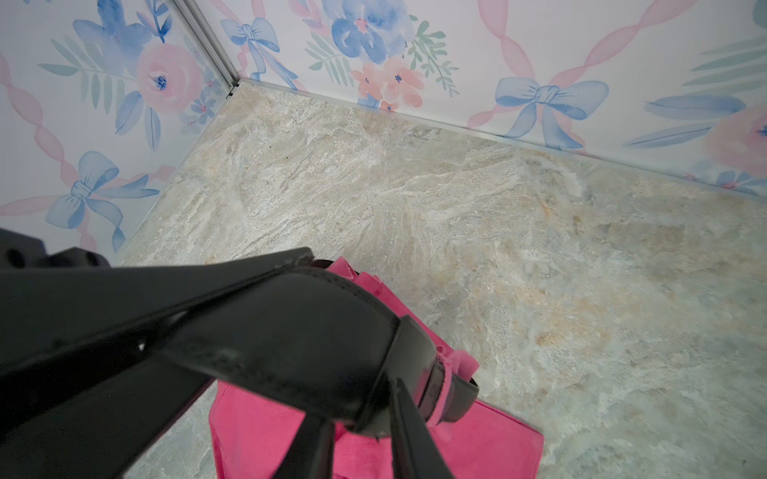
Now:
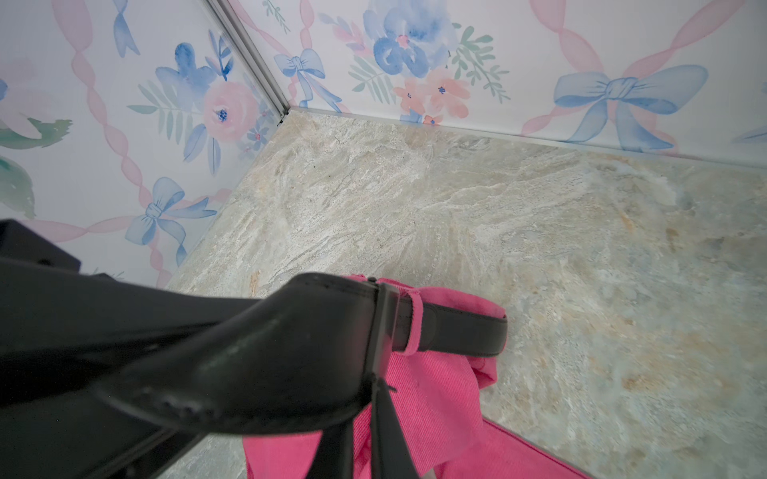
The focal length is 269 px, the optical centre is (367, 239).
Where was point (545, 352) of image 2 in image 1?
[480, 320]
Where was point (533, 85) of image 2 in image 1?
[479, 83]
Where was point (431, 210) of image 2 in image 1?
[387, 196]
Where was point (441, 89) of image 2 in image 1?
[397, 77]
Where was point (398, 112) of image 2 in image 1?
[355, 96]
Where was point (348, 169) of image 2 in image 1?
[306, 151]
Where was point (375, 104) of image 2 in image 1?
[333, 85]
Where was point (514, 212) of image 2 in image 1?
[460, 200]
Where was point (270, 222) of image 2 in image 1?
[223, 204]
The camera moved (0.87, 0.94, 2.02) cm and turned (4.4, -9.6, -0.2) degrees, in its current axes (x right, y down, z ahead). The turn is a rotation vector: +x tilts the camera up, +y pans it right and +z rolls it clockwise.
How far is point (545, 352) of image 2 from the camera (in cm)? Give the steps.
Match in image 1: (480, 320)
Lens distortion: small
With the camera's turn undone = (480, 320) rotated by (-4.4, 9.6, 0.2) degrees = (542, 353)
Disparity in x = 542 − 545 = -3 px, too small to triangulate
Estimated depth ≈ 31.7 cm
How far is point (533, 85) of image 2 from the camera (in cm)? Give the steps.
Match in image 1: (479, 83)
Lens distortion: small, but non-square pixels can throw off triangulation
Estimated depth ≈ 40.1 cm
